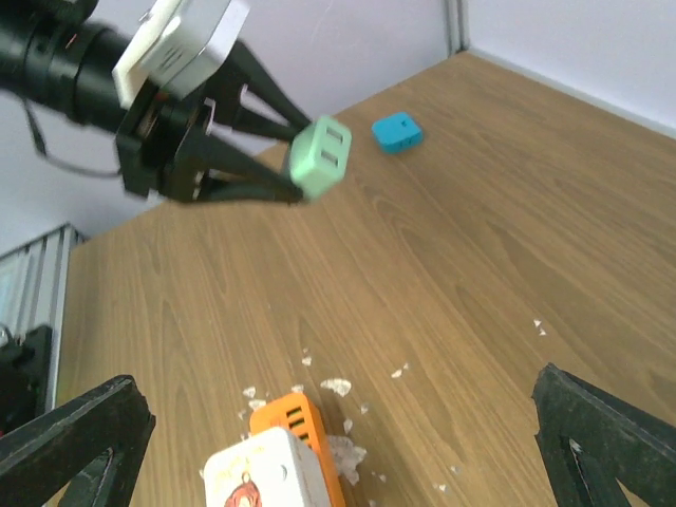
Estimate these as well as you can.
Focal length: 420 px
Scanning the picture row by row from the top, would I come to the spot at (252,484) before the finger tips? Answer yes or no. No.
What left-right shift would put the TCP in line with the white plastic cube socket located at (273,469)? Left: 4cm.
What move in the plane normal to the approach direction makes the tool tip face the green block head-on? Left: 1cm, up: 2cm.
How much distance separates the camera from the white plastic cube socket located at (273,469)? Roughly 23cm.
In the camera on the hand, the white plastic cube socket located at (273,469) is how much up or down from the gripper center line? Down: 14cm.
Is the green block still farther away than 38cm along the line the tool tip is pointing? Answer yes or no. No.
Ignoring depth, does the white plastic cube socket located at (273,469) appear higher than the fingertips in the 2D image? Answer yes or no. No.
